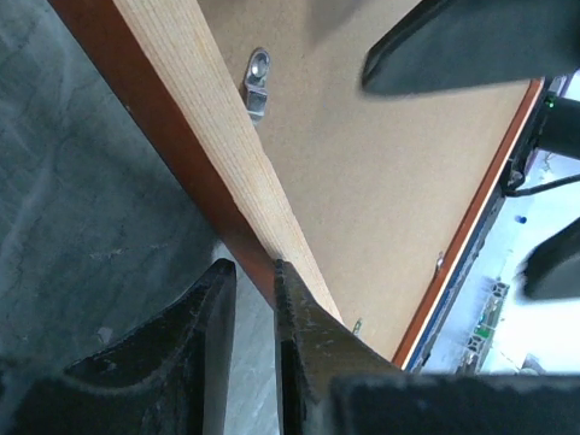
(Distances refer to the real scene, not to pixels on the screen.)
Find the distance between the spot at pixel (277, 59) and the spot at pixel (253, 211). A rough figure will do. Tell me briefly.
Straight line: 4 cm.
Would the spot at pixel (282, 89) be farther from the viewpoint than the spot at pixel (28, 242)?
Yes.
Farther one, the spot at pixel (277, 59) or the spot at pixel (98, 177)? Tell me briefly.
I think the spot at pixel (277, 59).
